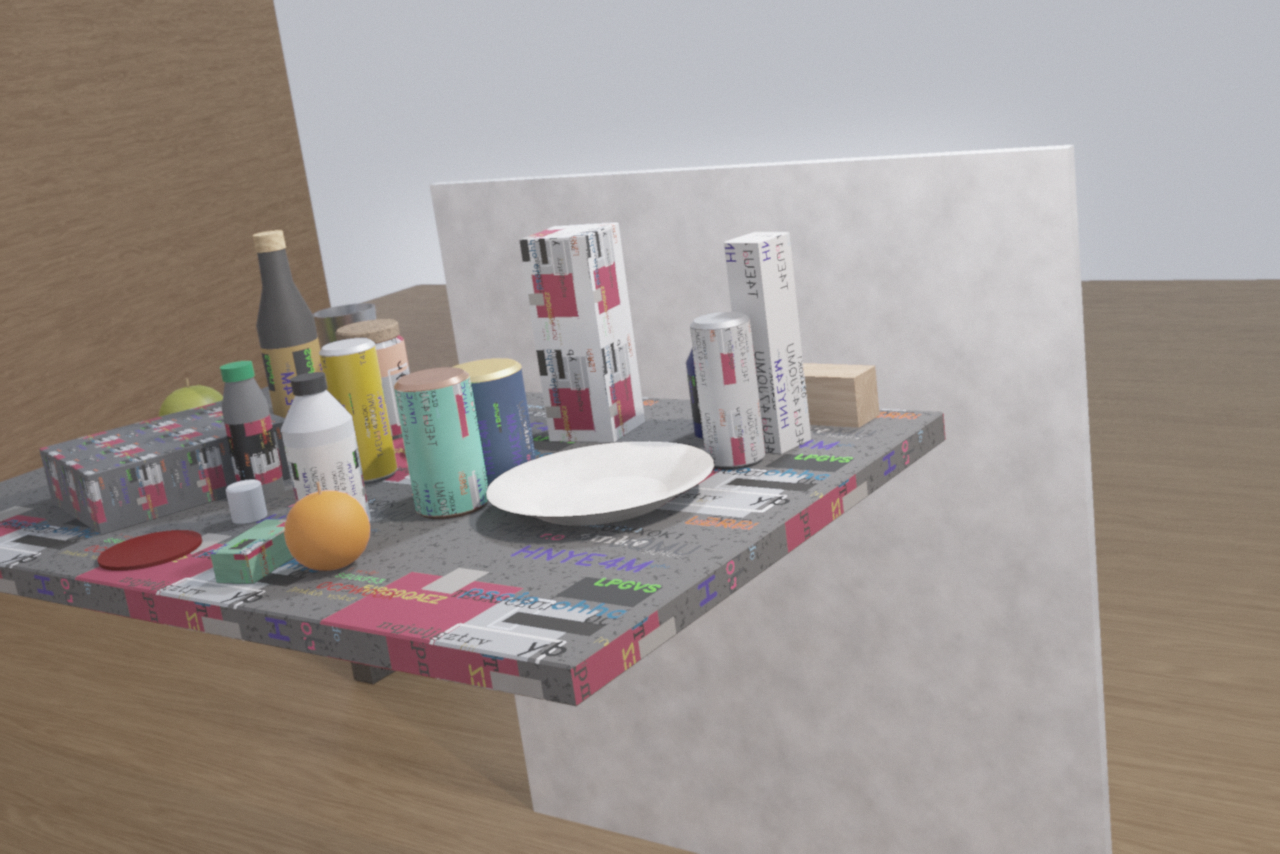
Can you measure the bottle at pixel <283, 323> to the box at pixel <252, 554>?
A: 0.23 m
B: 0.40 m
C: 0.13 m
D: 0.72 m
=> B
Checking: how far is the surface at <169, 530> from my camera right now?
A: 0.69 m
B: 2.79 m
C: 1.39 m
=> C
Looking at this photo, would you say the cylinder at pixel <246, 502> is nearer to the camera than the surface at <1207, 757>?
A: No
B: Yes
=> B
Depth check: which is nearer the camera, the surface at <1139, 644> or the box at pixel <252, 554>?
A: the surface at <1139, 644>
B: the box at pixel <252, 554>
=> B
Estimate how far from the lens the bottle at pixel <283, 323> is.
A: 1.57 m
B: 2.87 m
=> A
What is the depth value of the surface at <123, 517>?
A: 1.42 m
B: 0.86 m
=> A
